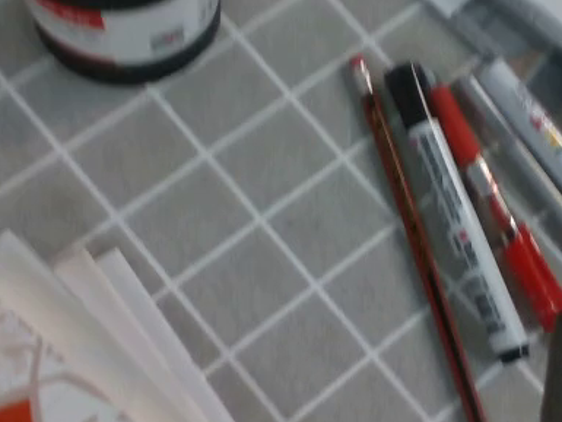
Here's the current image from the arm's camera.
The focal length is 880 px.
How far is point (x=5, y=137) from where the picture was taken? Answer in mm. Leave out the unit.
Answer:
390
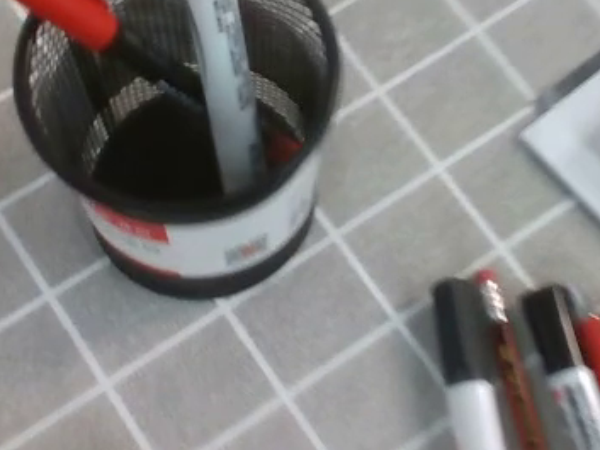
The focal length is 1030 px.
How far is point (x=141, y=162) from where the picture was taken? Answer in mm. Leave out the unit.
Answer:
373
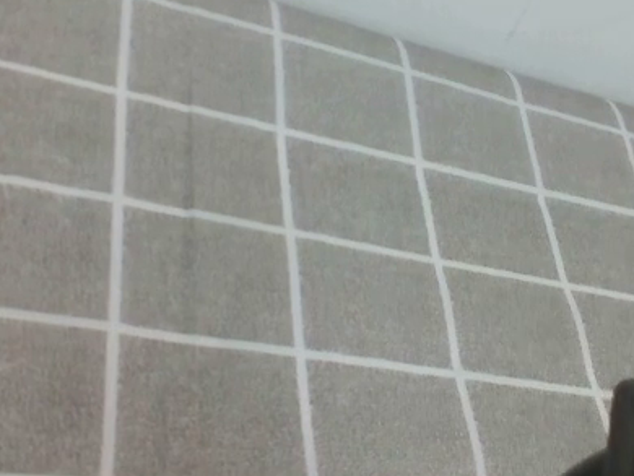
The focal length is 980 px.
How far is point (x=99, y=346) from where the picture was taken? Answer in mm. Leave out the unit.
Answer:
234
